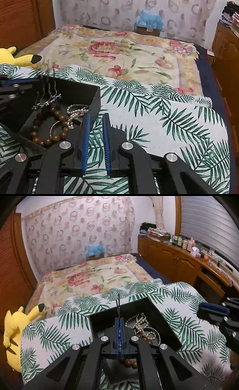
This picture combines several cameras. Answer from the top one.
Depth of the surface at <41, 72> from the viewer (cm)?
33.9 centimetres
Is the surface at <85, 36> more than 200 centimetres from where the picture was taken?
no
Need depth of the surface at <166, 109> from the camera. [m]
0.281 metres
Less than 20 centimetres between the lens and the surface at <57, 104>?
no
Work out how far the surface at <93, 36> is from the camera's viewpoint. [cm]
122.5 centimetres
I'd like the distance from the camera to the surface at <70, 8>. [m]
1.810 metres
